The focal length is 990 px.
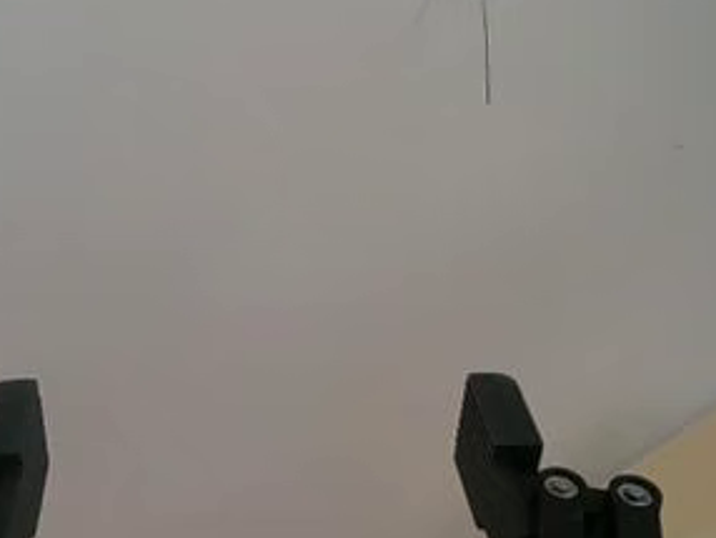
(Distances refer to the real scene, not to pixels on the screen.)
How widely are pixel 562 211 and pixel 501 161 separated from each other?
0.070 m

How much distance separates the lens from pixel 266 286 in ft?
1.814

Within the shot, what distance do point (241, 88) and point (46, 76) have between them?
11.4cm

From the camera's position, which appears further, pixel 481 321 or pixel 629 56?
pixel 629 56

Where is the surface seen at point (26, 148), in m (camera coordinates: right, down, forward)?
(-0.157, -0.057, 0.456)

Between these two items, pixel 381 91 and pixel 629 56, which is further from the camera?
pixel 629 56

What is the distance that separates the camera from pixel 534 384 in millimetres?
708

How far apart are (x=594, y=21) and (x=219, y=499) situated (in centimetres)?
43.4

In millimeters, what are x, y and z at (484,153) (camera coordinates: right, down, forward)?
(81, -75, 664)

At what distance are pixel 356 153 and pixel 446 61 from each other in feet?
0.316

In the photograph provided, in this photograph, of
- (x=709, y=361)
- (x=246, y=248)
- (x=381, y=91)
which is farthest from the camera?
(x=709, y=361)

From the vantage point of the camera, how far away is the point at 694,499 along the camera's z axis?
64.7 cm

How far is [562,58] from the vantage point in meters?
0.711

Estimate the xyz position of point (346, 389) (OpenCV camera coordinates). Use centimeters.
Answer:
(-0.8, 7.3, 59.5)

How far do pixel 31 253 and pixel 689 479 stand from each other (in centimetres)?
43.1

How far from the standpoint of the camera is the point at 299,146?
1.851ft

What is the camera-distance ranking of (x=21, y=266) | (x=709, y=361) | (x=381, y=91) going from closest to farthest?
(x=21, y=266)
(x=381, y=91)
(x=709, y=361)

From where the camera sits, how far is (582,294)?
0.737 meters

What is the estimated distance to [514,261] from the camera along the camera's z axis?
0.689 m

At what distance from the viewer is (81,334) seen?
47.8 centimetres

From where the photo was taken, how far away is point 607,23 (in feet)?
2.429

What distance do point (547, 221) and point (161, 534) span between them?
350mm
